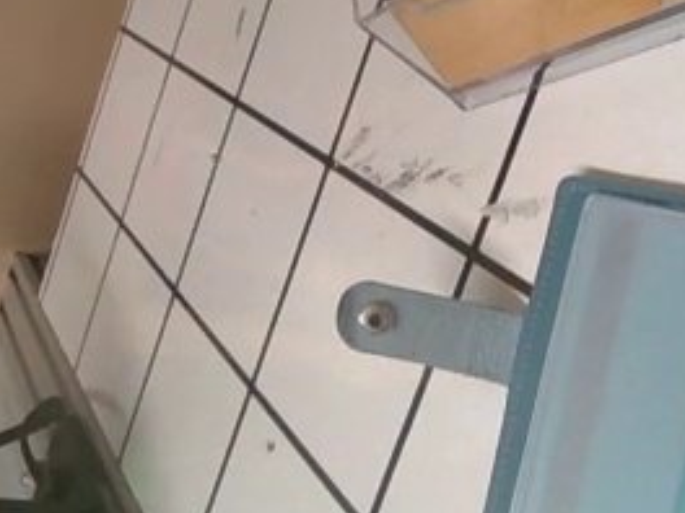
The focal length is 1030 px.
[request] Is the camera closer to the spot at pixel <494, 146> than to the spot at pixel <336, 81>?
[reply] yes
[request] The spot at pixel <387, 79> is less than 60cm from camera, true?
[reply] yes
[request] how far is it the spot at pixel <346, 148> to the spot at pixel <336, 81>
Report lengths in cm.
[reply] 3.2cm
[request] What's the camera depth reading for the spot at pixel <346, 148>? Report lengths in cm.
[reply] 39.9cm
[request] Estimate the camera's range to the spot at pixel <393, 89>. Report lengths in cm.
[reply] 37.7cm
